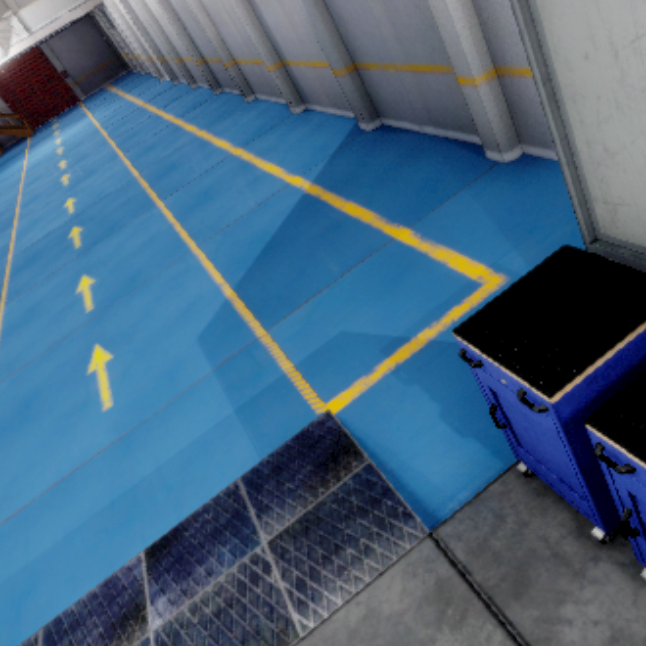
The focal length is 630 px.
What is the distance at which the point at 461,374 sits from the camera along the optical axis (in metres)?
5.10

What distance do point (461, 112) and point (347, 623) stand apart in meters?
6.82

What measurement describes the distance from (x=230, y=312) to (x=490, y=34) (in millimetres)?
4475

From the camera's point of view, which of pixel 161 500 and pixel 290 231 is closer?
pixel 161 500

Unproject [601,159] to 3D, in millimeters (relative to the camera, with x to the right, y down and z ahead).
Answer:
(1369, -789, 2961)

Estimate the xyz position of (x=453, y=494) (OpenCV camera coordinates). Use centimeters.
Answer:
(92, 120, 420)

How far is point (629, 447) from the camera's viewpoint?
84.1 inches

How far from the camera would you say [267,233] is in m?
9.79

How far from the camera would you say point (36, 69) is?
44.5m

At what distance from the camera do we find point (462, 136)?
28.6 ft

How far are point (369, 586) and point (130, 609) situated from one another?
219cm

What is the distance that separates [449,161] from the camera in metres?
8.51

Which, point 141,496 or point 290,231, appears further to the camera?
point 290,231

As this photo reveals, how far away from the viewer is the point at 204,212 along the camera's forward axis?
482 inches

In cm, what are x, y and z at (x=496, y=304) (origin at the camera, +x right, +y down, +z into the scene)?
(92, -9, 318)

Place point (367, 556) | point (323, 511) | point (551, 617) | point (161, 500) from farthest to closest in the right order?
point (161, 500) > point (323, 511) > point (367, 556) > point (551, 617)

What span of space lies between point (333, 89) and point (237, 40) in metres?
5.04

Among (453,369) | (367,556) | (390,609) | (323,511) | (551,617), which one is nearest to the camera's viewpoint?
(551,617)

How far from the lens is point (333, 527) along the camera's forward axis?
171 inches

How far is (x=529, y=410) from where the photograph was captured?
9.37 feet

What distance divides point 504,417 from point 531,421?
1.17ft

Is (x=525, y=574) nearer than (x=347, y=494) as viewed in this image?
Yes

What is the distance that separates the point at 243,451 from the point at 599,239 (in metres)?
3.74
